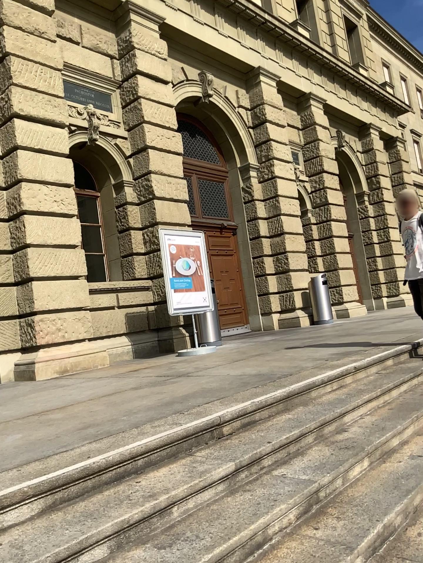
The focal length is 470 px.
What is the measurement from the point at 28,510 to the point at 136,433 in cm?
71

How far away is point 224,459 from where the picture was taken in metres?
2.43

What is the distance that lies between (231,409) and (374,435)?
0.91 meters

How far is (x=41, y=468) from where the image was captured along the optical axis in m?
2.04

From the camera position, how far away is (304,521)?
2.16 metres

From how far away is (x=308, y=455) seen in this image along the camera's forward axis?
8.77ft

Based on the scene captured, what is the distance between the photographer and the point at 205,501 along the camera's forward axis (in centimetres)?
216

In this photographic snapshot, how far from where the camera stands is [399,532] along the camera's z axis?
2146mm

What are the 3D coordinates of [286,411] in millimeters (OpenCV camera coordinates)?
(519, 930, 3209)

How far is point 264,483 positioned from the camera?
234 cm

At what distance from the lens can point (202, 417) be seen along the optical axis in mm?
2832

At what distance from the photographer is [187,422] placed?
8.90 feet

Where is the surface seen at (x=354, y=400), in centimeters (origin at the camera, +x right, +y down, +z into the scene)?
(107, 93, 348)

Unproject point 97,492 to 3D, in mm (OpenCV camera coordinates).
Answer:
(-503, 964, 2082)
